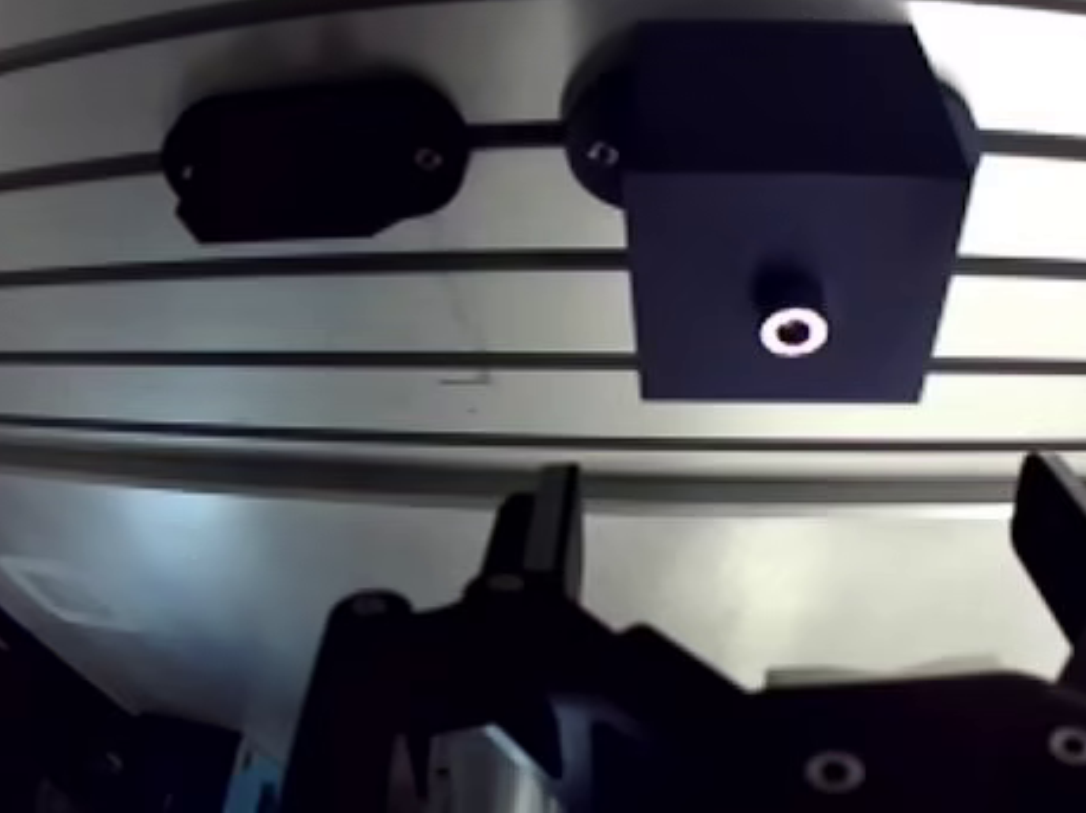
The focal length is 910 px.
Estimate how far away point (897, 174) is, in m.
0.181
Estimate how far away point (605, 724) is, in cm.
9.7
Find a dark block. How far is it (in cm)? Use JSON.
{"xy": [781, 181], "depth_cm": 18.4}
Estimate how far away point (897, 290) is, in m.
0.205
